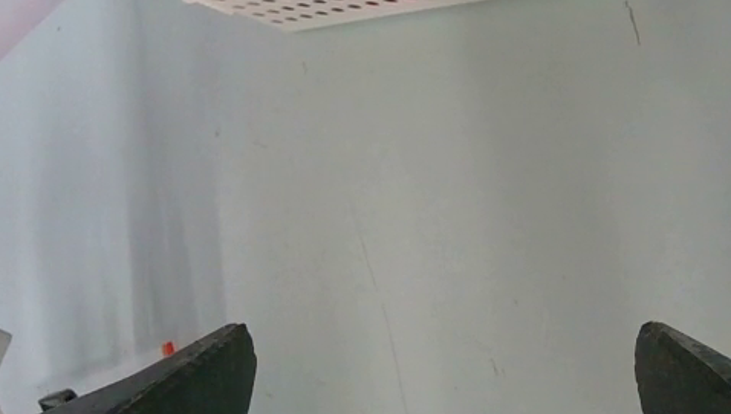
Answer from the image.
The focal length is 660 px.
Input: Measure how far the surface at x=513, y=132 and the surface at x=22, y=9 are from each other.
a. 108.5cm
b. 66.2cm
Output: b
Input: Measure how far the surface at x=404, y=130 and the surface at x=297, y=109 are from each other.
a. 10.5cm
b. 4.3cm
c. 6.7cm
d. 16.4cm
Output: a
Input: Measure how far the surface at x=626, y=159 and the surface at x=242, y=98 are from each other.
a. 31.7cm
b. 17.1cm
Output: a
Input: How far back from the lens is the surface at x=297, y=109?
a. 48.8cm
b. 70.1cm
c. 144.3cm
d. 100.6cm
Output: a
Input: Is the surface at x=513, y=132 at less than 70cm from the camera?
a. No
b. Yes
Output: b
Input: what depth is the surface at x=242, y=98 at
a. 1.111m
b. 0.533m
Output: b
